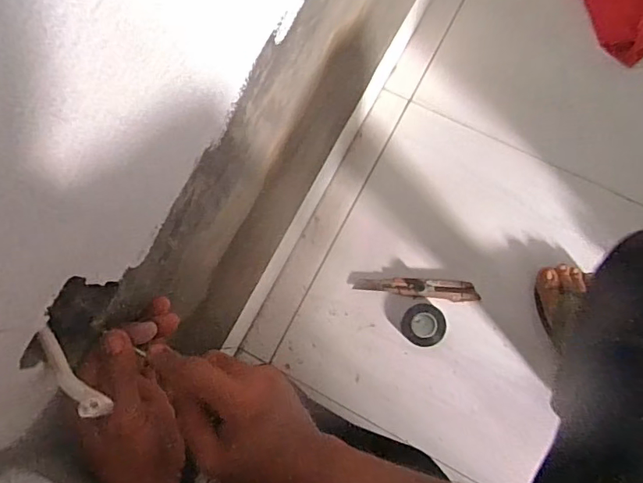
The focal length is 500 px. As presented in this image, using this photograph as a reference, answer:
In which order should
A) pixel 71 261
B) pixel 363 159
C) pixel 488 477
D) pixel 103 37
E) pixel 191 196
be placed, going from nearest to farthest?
pixel 103 37, pixel 71 261, pixel 191 196, pixel 488 477, pixel 363 159

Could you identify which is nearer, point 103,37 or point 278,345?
point 103,37

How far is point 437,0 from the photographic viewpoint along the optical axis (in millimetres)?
880

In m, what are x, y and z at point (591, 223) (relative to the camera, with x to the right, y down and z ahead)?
(0.413, -0.026, 0.780)

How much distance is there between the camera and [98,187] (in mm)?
287

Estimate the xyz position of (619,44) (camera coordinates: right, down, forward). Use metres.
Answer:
(0.503, -0.331, 0.864)

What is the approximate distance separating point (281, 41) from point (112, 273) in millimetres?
228

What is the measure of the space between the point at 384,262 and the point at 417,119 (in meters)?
0.250

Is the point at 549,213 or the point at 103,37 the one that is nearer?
the point at 103,37

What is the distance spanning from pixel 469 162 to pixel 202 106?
1.931 feet

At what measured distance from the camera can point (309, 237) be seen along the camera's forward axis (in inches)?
33.01

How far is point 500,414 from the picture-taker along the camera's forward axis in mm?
764

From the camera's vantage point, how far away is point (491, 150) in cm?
84.0

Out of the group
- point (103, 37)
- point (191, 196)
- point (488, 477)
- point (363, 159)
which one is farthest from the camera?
point (363, 159)

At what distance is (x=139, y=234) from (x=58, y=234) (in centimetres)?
8.4

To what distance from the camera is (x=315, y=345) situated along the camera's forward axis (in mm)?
816

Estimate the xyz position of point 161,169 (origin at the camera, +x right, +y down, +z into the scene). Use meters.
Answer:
(-0.109, -0.049, 0.343)

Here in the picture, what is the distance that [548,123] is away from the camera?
1.012 metres

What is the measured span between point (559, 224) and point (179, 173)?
64.5 cm

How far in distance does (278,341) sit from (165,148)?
1.772ft

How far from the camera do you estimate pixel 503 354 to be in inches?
30.47

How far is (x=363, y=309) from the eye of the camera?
817mm

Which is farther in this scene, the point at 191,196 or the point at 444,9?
the point at 444,9
